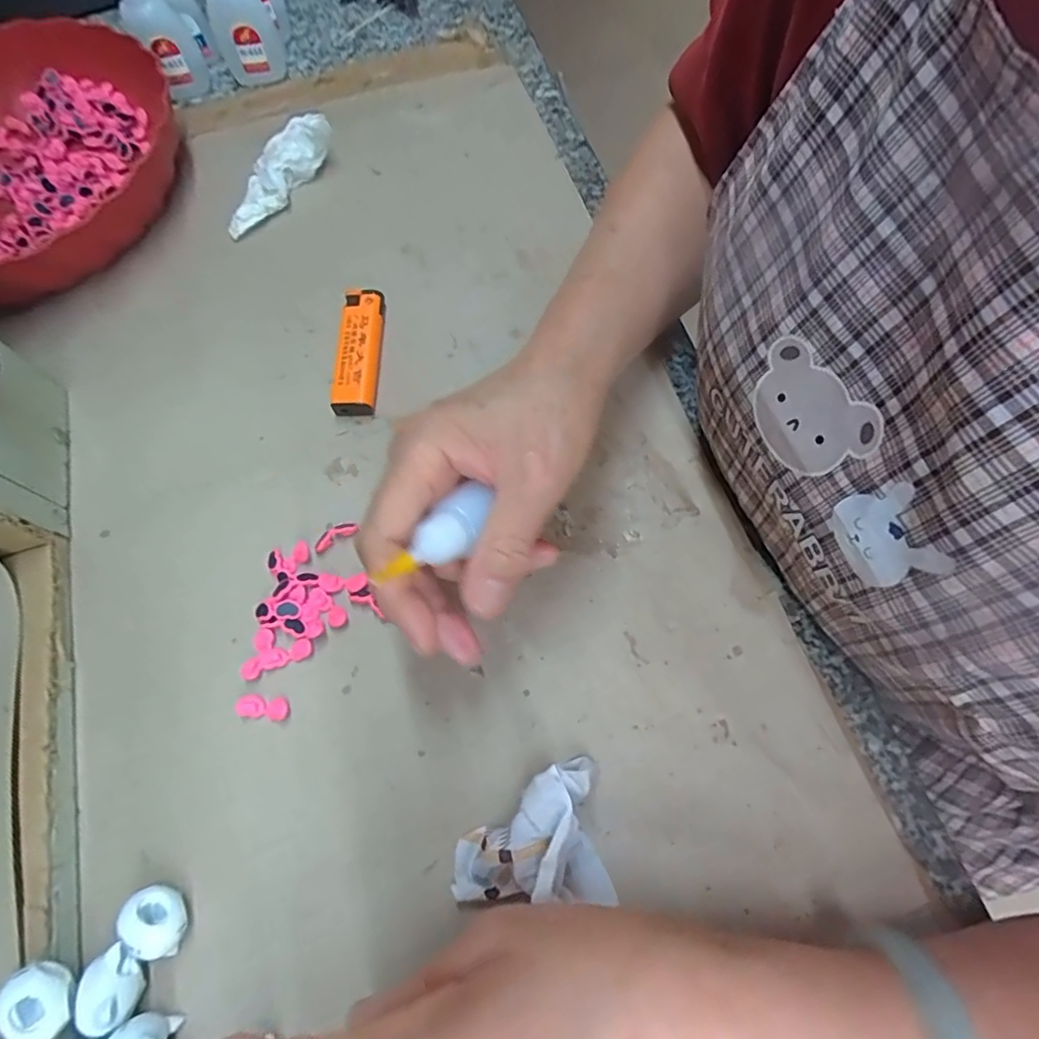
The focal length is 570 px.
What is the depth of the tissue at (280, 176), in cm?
37.8
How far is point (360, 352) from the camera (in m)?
0.326
